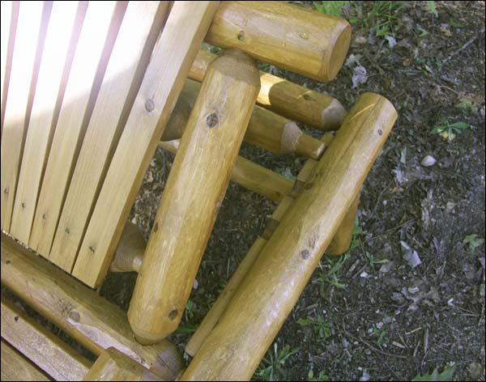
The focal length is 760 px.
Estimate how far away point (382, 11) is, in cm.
203.7
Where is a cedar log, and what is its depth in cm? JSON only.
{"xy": [193, 195], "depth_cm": 124.7}
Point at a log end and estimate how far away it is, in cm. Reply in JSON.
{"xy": [336, 52], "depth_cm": 120.1}
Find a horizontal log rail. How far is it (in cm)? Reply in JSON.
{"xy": [286, 97], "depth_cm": 159.1}
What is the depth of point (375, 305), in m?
1.821
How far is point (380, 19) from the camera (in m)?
2.034
